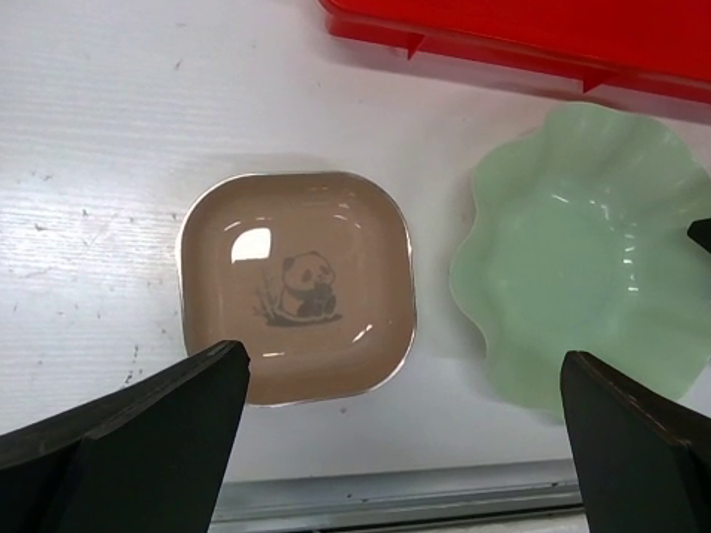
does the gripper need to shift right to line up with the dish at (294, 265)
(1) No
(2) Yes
1

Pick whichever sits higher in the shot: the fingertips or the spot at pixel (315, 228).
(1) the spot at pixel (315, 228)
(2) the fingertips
1

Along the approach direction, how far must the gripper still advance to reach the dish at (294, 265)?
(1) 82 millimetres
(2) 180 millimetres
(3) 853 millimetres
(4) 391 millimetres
2

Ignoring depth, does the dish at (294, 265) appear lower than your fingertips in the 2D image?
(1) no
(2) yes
1

